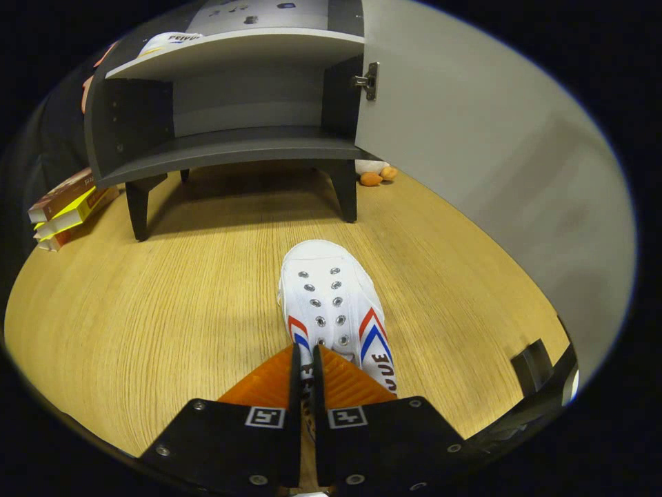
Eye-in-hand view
Operator: is the camera less than 250 millimeters away from point (383, 226)
Robot: no
Operator: Quick one: point (286, 200) or point (469, 397), which is farther out from the camera?
Robot: point (286, 200)
Operator: distance from camera to point (452, 342)?
Robot: about 183 millimeters
